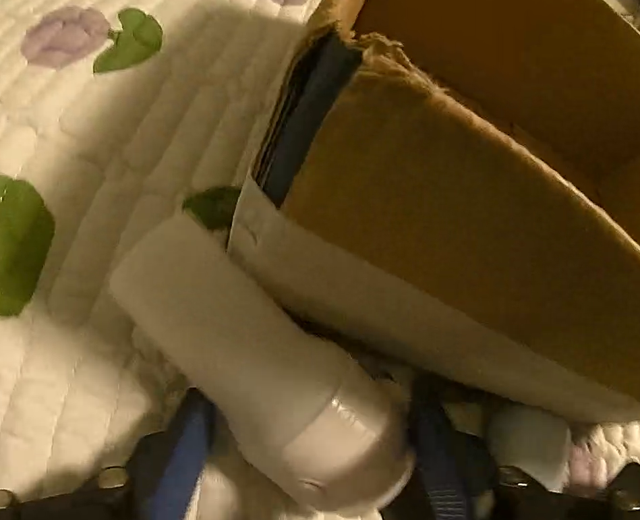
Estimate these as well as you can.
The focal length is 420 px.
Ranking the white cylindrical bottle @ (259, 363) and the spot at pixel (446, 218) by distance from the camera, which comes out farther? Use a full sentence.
Checking the white cylindrical bottle @ (259, 363) against the spot at pixel (446, 218), the farther from the camera turns out to be the white cylindrical bottle @ (259, 363).
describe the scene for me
A gripper with dark blue fingers is around a smooth white bottle-like object at the bottom of the frame. An open cardboard box sits to the right, on a cream quilted fabric with green leaves and pale purple flowers. The lighting is dim and warm, with shadows on the fabric.
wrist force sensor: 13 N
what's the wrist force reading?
13 N
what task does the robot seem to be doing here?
Probably picking up a white bottle-like object
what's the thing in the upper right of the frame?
It's an open cardboard box with a torn edge.
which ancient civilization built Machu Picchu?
The Inca
